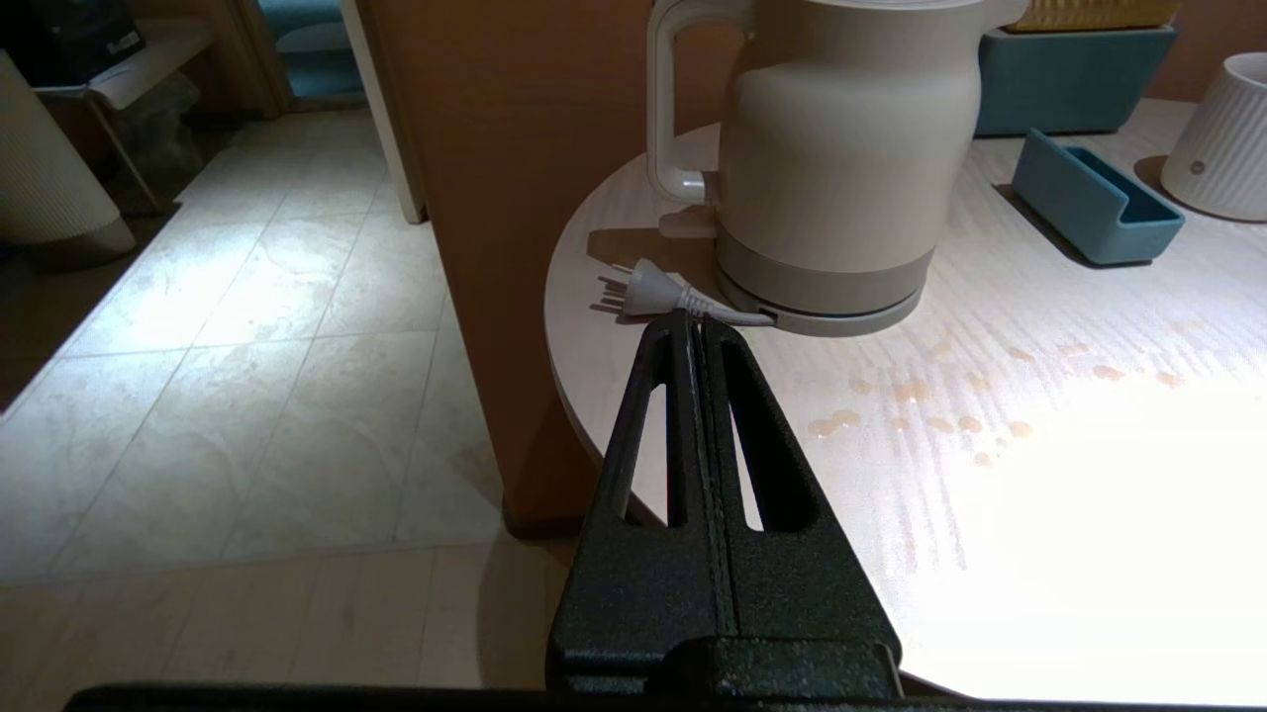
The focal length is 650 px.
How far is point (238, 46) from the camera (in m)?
2.45
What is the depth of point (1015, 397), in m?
0.38
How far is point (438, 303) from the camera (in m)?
1.72
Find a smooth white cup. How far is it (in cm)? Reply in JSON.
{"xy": [1216, 164], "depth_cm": 50.0}
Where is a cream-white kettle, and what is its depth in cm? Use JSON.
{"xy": [855, 82], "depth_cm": 32.8}
